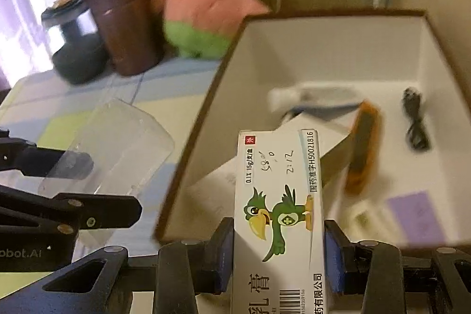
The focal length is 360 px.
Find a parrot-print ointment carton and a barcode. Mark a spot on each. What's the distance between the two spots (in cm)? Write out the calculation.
Parrot-print ointment carton: at (278, 260), depth ≈ 12.3 cm
Barcode: at (288, 296), depth ≈ 11.7 cm
Difference in the image plane ≈ 1.2 cm
Depth difference = 12.3 - 11.7 = 0.6 cm
Distance = sqrt(difference in the image plane^2 + depth difference^2) = sqrt(1.2^2 + 0.6^2) = 1.3 cm
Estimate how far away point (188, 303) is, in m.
0.07
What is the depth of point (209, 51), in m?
0.58
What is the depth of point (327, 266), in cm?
12.0
